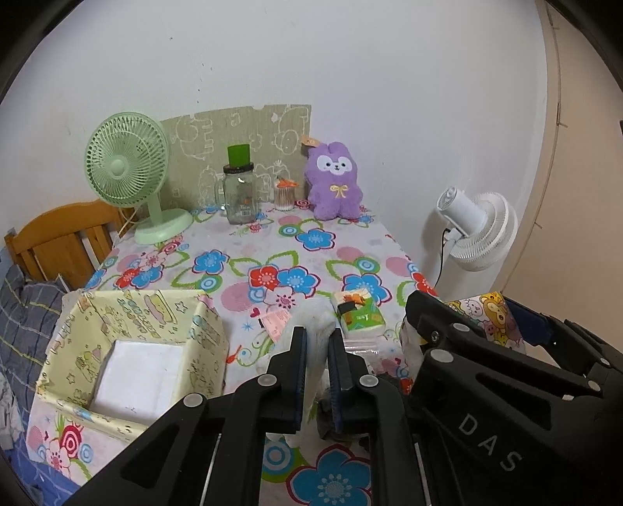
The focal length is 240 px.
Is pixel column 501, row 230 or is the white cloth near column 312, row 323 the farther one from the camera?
Pixel column 501, row 230.
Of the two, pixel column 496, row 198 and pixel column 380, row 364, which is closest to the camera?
Pixel column 380, row 364.
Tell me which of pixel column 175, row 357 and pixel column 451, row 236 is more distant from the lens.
Pixel column 451, row 236.
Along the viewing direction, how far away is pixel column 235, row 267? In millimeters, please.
412 mm.
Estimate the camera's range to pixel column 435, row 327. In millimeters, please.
88 mm.
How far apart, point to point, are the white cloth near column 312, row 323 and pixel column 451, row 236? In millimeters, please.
712 mm.
